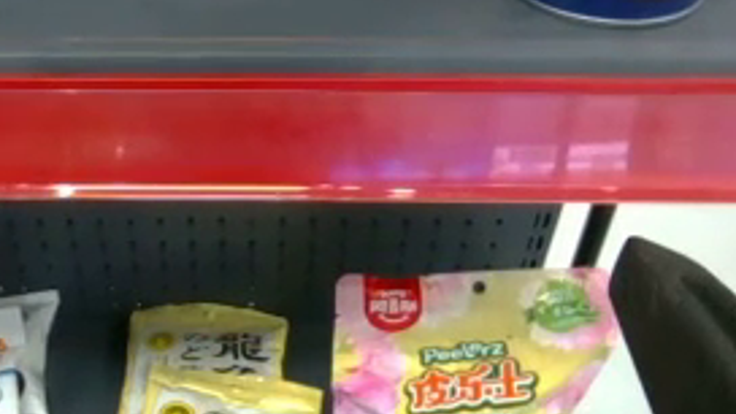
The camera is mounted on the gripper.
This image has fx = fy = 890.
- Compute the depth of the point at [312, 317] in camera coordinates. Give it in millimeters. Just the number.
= 805
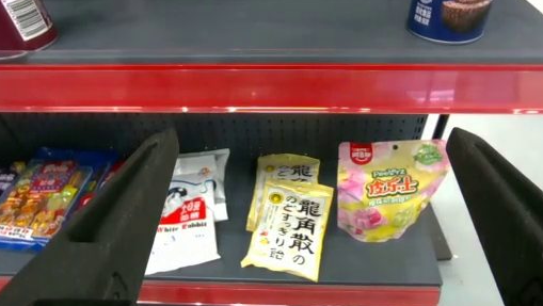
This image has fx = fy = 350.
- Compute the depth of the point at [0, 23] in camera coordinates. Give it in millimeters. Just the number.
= 289
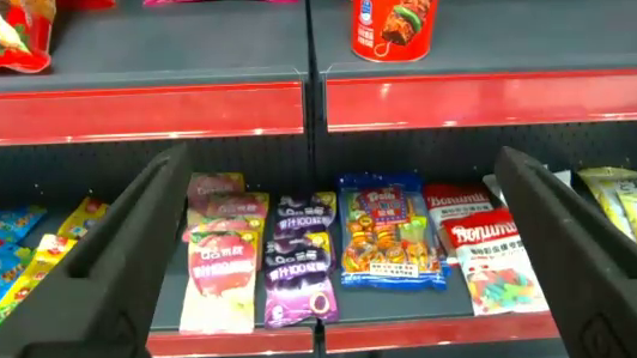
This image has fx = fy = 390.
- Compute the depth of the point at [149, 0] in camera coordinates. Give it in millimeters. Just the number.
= 433
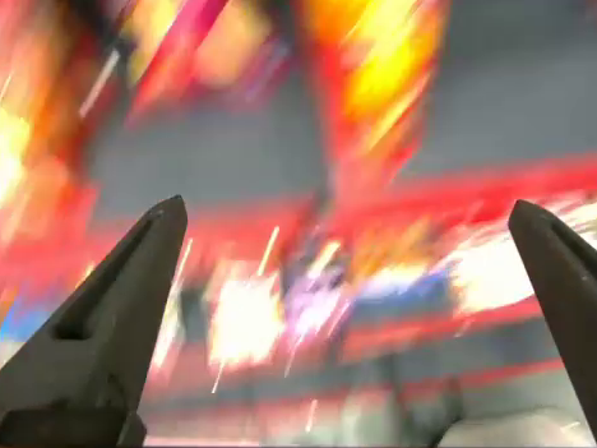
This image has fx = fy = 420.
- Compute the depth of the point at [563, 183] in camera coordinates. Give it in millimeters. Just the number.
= 365
